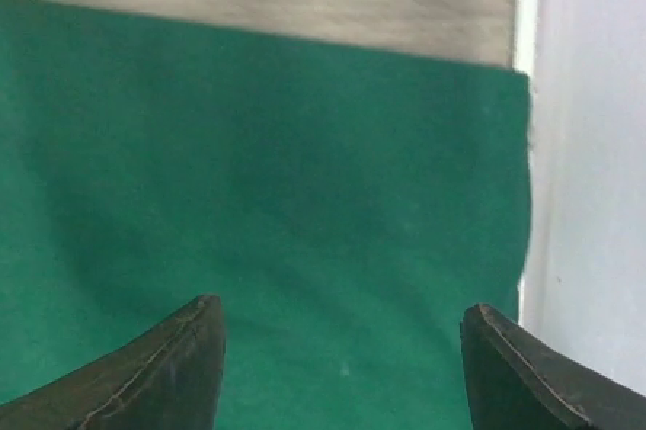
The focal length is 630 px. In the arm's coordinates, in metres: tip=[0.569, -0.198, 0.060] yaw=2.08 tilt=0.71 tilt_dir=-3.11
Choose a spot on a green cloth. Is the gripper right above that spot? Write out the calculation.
Green cloth: at (37, 167)
Going straight down, the gripper lands at: (293, 270)
Offset right in the image ~ -0.063 m
Offset up in the image ~ 0.034 m
Image right, in the arm's axes = (cos(yaw), sin(yaw)) = (cos(2.08), sin(2.08)) = (-0.487, 0.873)
Image up, in the arm's axes = (-sin(yaw), cos(yaw)) = (-0.873, -0.487)
Move = offset right * image right + offset up * image up = -0.063 * (-0.487, 0.873) + 0.034 * (-0.873, -0.487) = (0.001, -0.072) m
Target = tip + move = (0.569, -0.198) + (0.001, -0.072) = (0.570, -0.270) m
Distance to move = sqrt(0.001**2 + (-0.072)**2) = 0.072 m
Lined up (within 0.02 m)? 0.072 >= 0.02, so no
